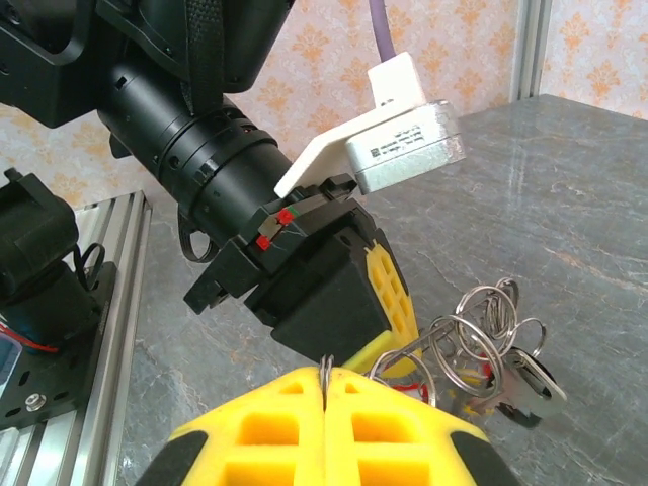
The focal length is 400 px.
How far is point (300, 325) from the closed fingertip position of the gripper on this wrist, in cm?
9.0

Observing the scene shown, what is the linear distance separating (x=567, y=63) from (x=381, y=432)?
800 millimetres

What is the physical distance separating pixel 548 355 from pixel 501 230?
15.8cm

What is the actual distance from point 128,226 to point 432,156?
0.519 m

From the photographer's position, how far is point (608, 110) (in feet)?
1.999

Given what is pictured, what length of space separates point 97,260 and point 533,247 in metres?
0.462

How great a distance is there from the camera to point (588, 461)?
0.220 metres

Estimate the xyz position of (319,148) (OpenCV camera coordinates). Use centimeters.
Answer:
(-0.3, -3.6, 15.8)

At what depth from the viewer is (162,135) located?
0.180 meters

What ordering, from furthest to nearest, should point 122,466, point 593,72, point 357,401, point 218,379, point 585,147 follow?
point 593,72 > point 585,147 > point 218,379 > point 122,466 > point 357,401

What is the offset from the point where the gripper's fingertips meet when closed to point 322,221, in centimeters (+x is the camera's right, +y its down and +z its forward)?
(-0.3, -4.3, 6.9)

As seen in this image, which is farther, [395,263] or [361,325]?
[395,263]

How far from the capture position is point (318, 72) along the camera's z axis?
0.642m

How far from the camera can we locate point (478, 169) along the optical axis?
1.705 feet

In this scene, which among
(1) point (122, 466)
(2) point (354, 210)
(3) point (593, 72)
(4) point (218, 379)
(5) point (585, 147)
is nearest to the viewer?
(2) point (354, 210)

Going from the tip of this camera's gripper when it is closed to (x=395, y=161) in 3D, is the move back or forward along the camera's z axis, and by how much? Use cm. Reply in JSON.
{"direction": "forward", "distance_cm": 5.7}

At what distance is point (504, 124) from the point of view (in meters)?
0.630

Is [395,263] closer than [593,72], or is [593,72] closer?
[395,263]

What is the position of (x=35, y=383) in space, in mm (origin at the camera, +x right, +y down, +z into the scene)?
(-242, 119, 325)

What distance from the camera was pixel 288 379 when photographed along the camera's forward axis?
0.083 meters

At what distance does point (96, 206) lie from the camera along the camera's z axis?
2.057 ft

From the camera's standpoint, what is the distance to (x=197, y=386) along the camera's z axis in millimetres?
307

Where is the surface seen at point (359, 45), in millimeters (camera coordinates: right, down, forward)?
(52, -317, 641)

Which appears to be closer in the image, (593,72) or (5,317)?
(5,317)

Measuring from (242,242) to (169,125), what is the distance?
0.069m

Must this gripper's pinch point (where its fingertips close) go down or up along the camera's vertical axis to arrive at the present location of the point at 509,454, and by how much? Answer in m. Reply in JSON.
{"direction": "down", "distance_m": 0.090}

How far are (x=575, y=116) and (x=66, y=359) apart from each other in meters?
0.729
